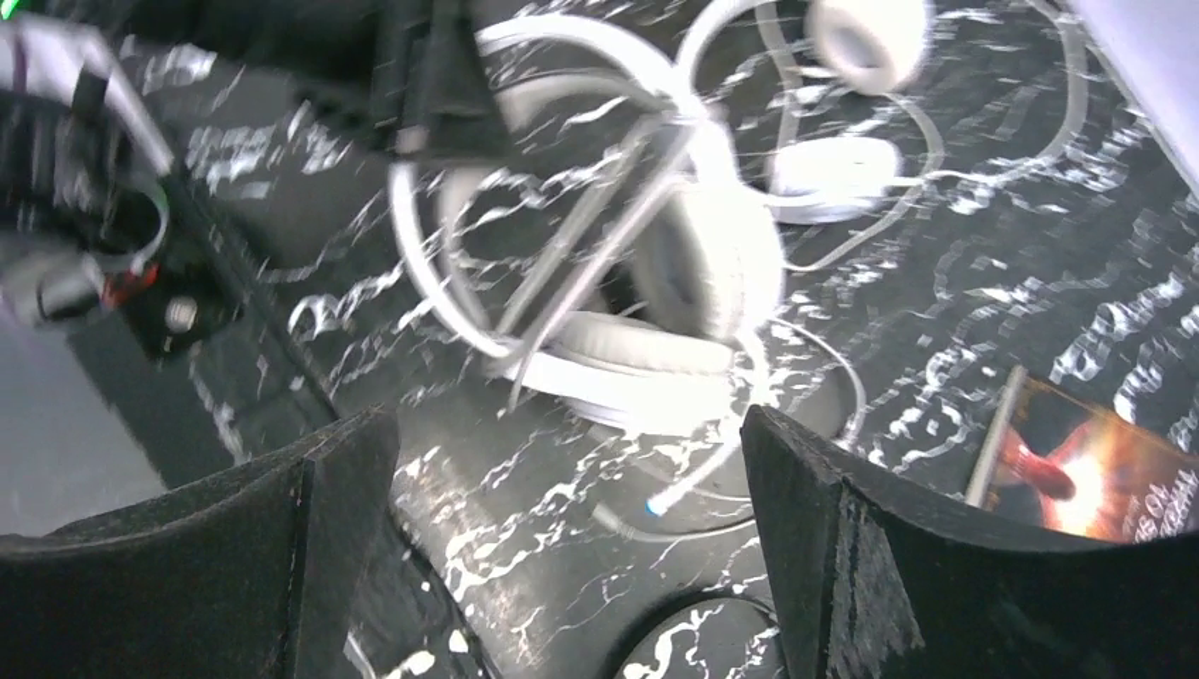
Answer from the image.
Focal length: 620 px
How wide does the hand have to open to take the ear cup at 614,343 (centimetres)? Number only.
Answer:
2.7
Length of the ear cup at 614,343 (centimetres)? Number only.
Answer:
9.1
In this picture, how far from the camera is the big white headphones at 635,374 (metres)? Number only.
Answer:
0.320
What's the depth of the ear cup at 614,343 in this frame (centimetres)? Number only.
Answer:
32.1
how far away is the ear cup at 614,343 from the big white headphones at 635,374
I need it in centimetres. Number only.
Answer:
2.0
